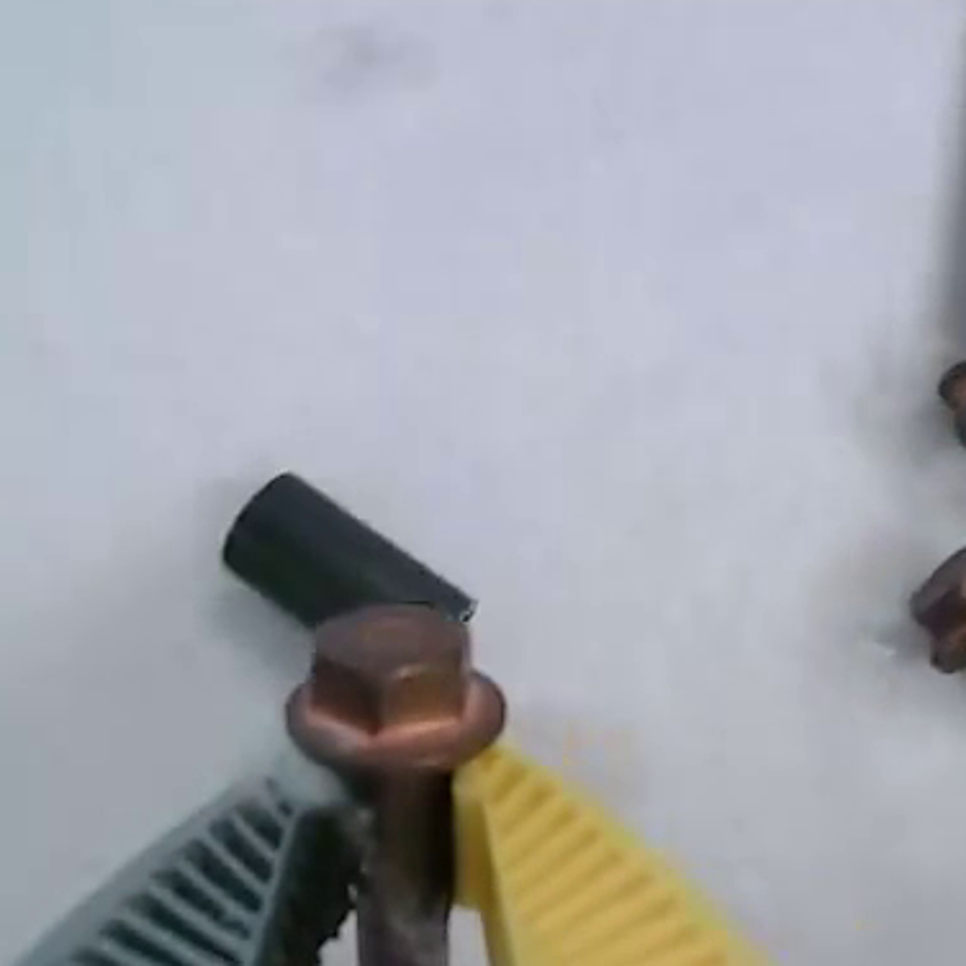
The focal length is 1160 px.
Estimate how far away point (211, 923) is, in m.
0.095
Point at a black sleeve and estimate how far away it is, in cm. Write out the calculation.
Position in the image: (340, 556)
Edges: (311, 627), (377, 532)
Size in the image = √((377 − 311)² + (627 − 532)²) = 116 px
Real size ≈ 1.7 cm
Distance from the camera = focal length × real size ÷ size in the image = 1160 × 1.7 ÷ 116 = 17.0 cm
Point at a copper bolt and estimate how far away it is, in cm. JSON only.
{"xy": [396, 692], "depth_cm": 10.8}
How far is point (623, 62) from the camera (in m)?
0.200
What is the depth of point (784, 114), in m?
0.195
